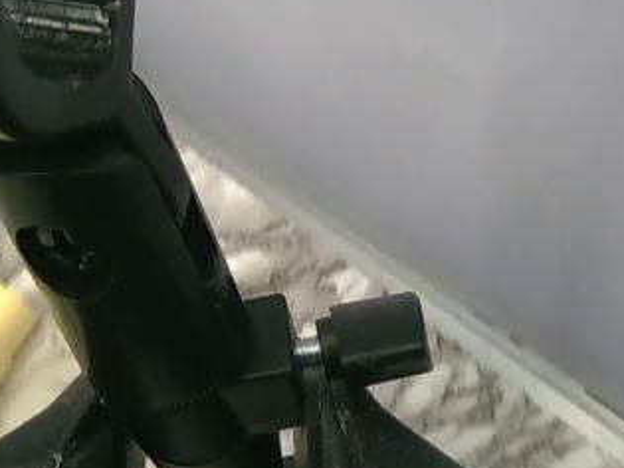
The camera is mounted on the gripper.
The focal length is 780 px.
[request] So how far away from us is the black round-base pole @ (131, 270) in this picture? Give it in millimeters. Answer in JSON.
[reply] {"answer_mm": 92}
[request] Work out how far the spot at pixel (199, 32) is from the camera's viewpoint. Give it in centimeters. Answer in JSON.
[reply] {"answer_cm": 33.3}
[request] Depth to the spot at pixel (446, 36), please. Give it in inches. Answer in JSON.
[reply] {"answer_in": 8.9}
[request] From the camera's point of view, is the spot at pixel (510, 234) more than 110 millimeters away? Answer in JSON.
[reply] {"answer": true}
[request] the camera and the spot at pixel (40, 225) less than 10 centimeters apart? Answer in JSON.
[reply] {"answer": true}
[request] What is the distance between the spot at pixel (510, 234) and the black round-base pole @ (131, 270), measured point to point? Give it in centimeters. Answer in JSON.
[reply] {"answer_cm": 19.2}
